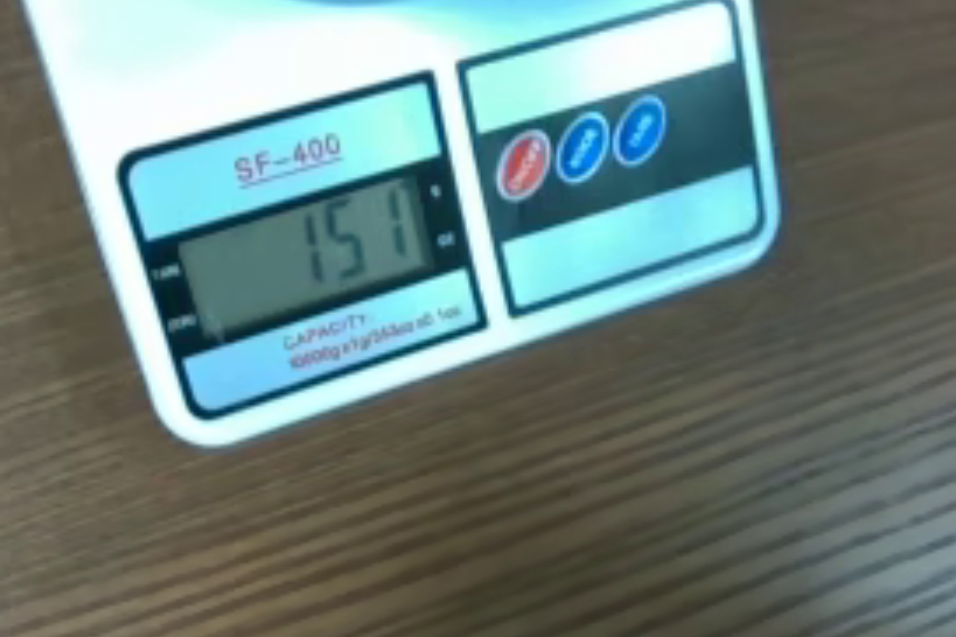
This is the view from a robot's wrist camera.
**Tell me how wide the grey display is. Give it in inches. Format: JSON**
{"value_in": 0.8}

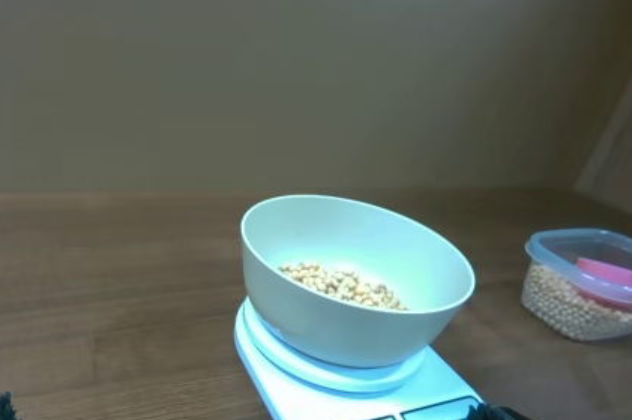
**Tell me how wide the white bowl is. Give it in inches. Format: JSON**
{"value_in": 5.2}

